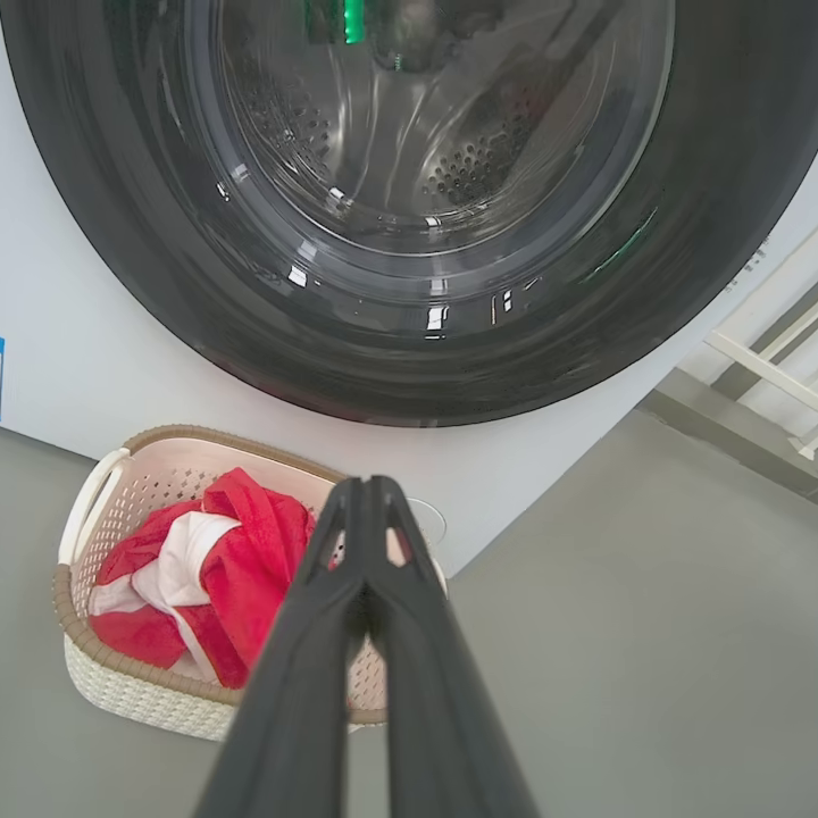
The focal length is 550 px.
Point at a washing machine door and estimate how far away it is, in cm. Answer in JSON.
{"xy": [133, 227], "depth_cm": 39.0}
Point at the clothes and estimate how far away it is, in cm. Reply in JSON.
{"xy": [248, 557], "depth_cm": 45.3}
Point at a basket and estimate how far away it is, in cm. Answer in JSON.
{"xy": [122, 692], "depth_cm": 41.3}
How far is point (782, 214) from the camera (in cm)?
35.7
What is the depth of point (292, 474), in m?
0.545
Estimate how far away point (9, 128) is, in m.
0.359
